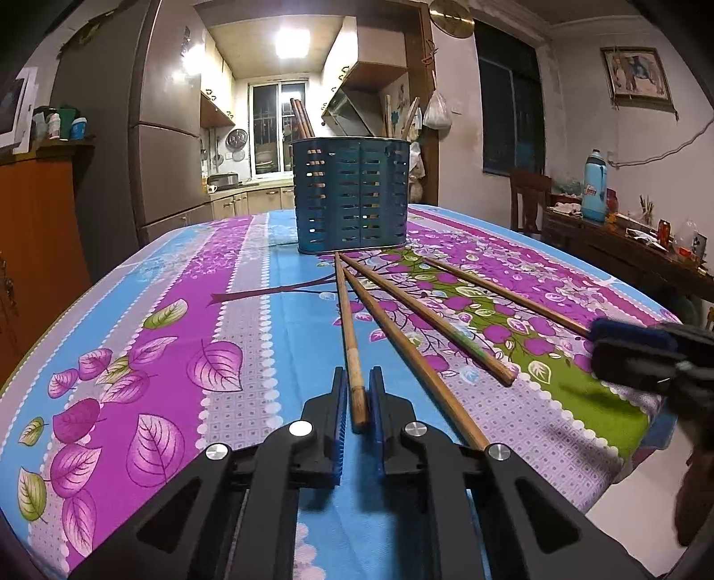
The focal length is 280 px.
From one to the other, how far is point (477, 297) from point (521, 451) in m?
0.149

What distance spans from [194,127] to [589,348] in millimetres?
1461

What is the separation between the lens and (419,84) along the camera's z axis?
1294mm

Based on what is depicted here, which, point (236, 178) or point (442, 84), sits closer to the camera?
point (442, 84)

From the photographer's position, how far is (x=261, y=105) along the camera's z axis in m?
2.745

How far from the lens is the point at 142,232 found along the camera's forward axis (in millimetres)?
665

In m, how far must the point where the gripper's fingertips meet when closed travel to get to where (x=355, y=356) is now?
0.018

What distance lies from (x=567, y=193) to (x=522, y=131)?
60.1 centimetres

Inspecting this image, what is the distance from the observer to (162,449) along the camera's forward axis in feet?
0.290

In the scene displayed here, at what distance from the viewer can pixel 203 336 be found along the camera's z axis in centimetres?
17.1

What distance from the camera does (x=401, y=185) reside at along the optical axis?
314mm

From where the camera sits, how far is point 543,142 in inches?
64.66

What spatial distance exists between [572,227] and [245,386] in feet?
3.947

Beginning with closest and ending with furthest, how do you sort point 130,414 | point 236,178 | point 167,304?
point 130,414 < point 167,304 < point 236,178

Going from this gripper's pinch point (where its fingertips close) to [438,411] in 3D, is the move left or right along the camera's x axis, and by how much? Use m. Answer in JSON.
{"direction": "right", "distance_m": 0.038}

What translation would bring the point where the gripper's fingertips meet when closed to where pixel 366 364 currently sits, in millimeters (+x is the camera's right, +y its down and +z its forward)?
(6, -2, 17)

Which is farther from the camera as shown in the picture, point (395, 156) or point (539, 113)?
point (539, 113)

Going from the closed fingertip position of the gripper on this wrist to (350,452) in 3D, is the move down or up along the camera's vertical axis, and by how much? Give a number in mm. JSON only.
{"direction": "down", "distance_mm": 24}

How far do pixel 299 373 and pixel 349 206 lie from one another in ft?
0.745

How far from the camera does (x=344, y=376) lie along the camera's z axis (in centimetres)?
12.0

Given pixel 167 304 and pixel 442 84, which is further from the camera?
pixel 442 84

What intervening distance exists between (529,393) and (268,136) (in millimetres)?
3844

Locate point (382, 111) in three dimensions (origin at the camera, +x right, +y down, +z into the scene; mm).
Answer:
(237, -1701, 1995)

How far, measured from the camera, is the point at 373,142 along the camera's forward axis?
277 mm

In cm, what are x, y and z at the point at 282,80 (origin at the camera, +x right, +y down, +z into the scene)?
(-95.7, -290.4, 260.7)

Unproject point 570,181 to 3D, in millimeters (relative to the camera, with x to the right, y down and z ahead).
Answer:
(1656, -941, 1481)

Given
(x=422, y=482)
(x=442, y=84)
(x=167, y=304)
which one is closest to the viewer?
(x=422, y=482)
